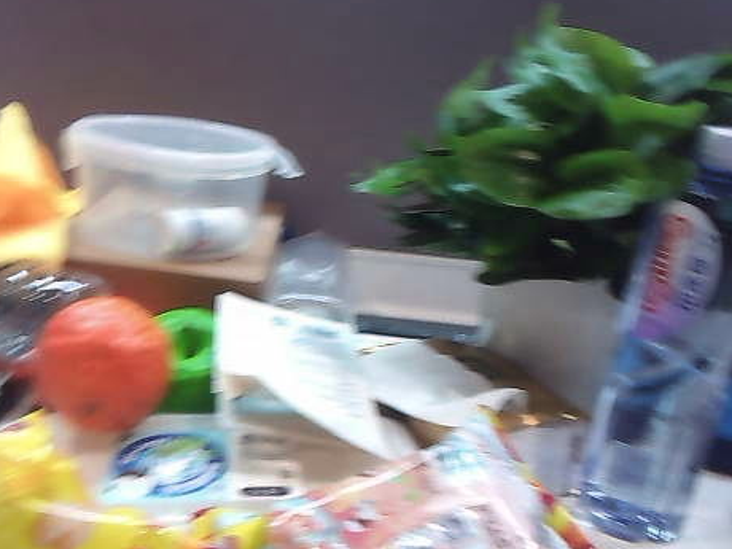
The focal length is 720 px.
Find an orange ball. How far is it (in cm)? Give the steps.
Pixel: (102, 354)
Edge pixels: (34, 365), (169, 365)
Span in the image = 169 - 34 = 135 px
Actual span ≈ 7.2 cm
Distance from the camera = focal length · actual span / span in the image = 720 · 7.2 / 135 = 38.4 cm
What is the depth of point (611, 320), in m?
0.44
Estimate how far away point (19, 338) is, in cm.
46.1
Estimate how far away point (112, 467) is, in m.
0.40
